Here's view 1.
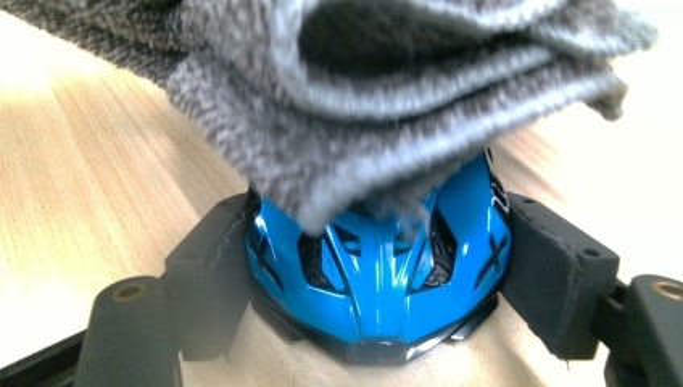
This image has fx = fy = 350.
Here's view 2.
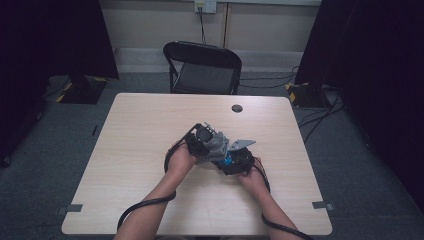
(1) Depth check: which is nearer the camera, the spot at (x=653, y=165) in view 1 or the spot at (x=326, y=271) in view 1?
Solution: the spot at (x=326, y=271) in view 1
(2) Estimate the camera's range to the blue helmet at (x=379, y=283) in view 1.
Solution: about 3.0 inches
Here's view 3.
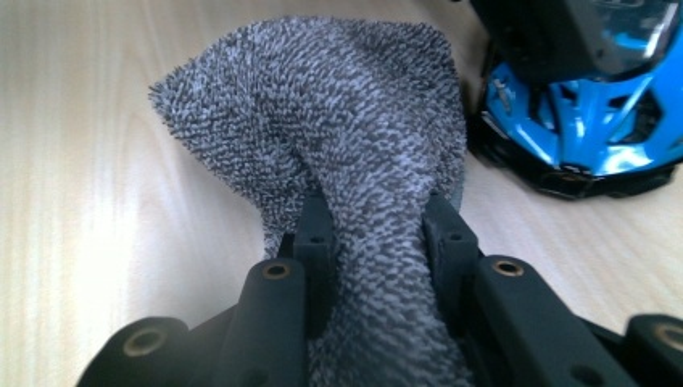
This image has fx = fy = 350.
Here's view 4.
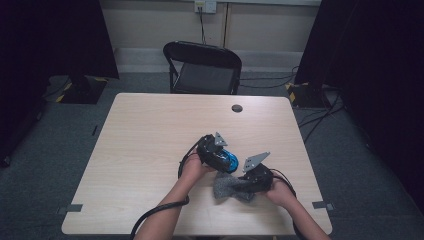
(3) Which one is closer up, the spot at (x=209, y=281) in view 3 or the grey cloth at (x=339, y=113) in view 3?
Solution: the grey cloth at (x=339, y=113) in view 3
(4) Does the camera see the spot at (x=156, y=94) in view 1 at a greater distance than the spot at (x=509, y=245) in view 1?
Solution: yes
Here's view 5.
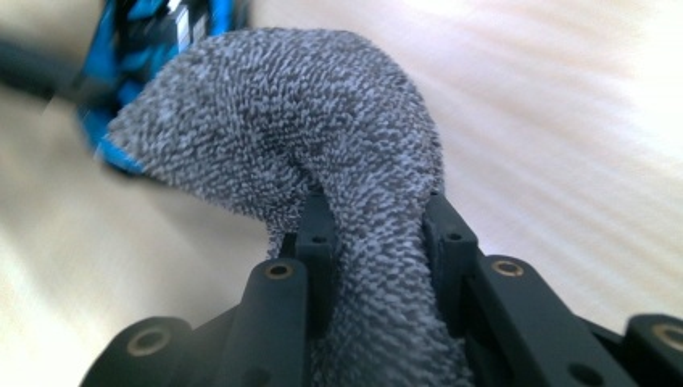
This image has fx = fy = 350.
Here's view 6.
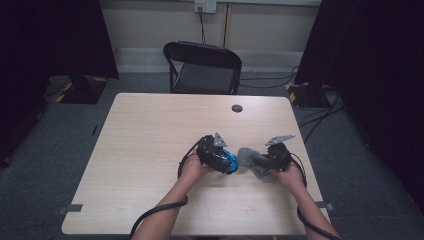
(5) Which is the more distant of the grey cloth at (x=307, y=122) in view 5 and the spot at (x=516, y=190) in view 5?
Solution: the spot at (x=516, y=190) in view 5
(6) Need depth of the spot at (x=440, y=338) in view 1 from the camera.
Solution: about 2.7 inches
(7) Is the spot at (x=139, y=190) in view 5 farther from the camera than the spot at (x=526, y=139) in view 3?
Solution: yes
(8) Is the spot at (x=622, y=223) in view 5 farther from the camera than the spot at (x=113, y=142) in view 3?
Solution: no
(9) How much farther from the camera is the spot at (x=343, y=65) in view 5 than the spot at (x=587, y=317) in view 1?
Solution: 1.1 inches
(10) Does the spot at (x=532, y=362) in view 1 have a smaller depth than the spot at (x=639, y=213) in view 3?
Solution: yes
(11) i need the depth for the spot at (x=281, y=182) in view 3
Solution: about 3.8 inches
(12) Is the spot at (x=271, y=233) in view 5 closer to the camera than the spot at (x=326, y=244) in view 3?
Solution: no
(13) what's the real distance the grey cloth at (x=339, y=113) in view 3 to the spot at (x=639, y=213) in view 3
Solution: about 4.2 inches
